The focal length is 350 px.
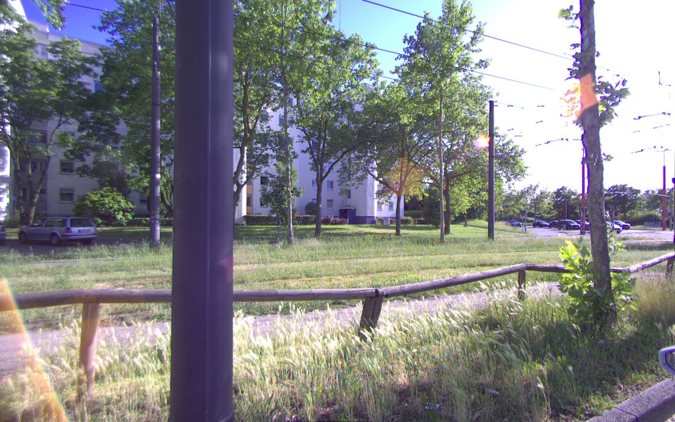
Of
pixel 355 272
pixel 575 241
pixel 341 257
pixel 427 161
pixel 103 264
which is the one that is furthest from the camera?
pixel 427 161

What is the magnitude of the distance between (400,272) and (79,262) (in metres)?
8.41

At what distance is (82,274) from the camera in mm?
7802

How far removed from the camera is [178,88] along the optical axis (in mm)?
1785

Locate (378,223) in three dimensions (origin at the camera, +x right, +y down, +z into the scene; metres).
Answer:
(5.08, 1.21, 45.62)

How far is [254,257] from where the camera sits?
11157 millimetres

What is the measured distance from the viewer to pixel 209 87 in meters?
1.85

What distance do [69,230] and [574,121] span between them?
2112 cm

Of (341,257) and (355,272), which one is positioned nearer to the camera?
(355,272)

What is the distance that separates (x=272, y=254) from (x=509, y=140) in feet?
91.8

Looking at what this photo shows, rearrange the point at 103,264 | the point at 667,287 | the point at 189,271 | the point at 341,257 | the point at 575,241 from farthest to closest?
the point at 341,257
the point at 103,264
the point at 189,271
the point at 667,287
the point at 575,241

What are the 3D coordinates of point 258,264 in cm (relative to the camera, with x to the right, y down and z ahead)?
(-234, 139, 991)

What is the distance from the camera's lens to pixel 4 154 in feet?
96.7

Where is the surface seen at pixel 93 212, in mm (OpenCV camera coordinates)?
(-23127, -123, 32510)

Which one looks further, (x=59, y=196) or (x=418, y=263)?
(x=59, y=196)

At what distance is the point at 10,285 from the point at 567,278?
895 cm

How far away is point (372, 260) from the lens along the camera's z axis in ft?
33.1

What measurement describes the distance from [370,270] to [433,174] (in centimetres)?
3035

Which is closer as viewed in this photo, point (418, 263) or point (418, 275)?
point (418, 275)

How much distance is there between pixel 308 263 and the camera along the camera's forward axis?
9.05 metres

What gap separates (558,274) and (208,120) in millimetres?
4823

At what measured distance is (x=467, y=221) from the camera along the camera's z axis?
6070 centimetres

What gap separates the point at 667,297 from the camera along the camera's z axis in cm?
531
